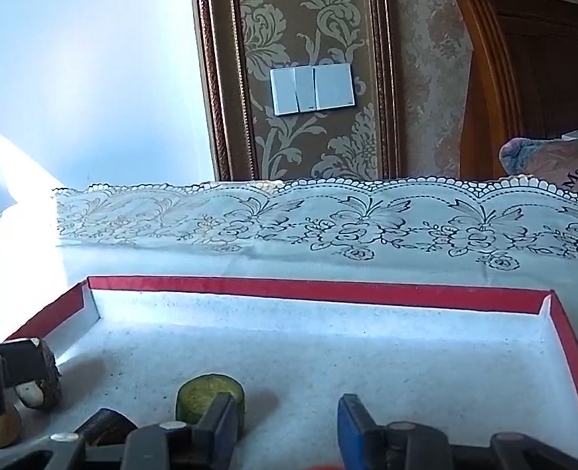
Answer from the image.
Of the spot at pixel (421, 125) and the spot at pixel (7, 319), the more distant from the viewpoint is the spot at pixel (421, 125).
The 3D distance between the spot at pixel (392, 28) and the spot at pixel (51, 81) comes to 69.8 cm.
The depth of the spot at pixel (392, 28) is 99.3 cm.
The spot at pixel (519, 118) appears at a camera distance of 107.9 cm.
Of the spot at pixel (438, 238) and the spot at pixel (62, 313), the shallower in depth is the spot at pixel (62, 313).
